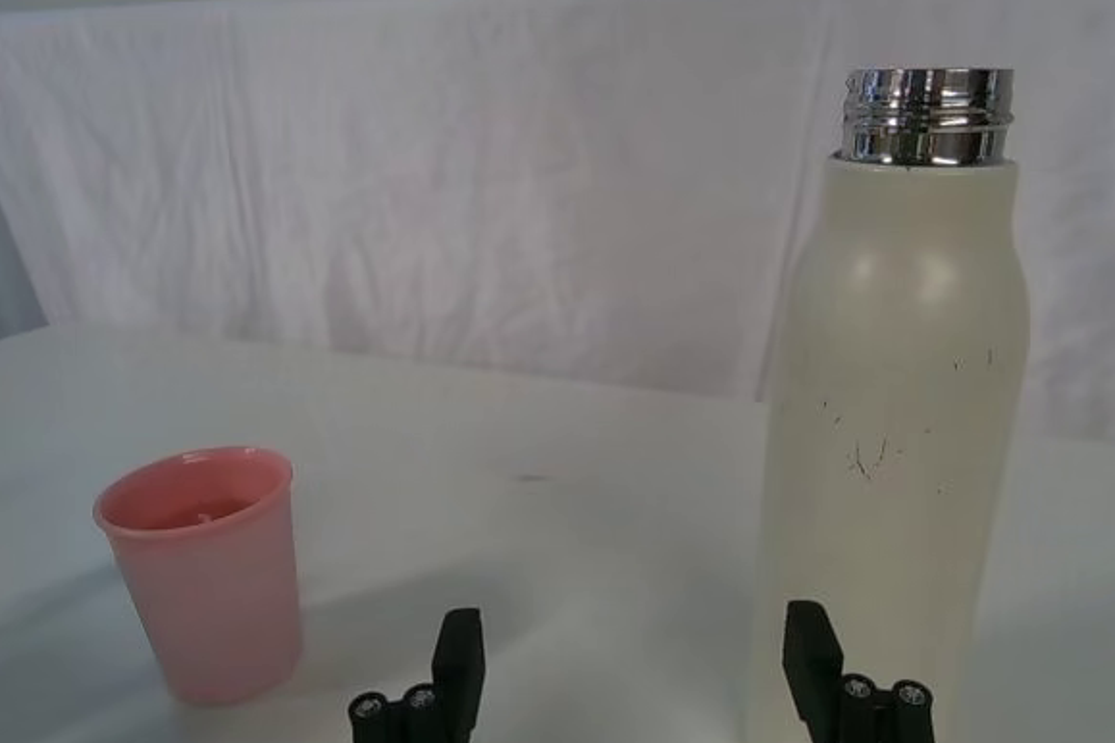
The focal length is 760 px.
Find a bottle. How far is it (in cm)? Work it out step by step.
Position in the image: (900, 347)
Endpoints: (768, 413), (1006, 453)
Size in the image = sqrt((1006 - 768)^2 + (453 - 413)^2) = 241 px
Actual size ≈ 6.3 cm
Depth = focal length * actual size / size in the image = 760 * 6.3 / 241 = 19.9 cm
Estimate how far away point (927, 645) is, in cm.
21.6
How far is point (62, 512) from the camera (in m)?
0.43
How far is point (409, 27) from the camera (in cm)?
63.2
